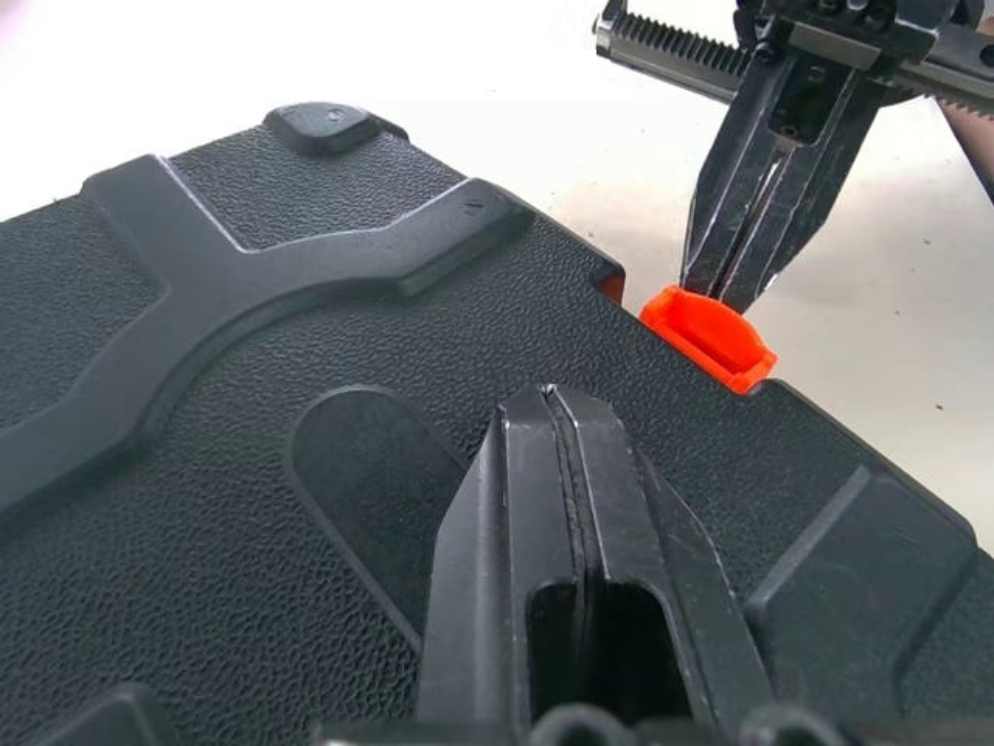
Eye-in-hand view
Q1. Tell me the actual length of the latch.
A1. 2.8 cm

Q2. Between the textured lid and the latch, which is nearer the lens?
A2. The textured lid

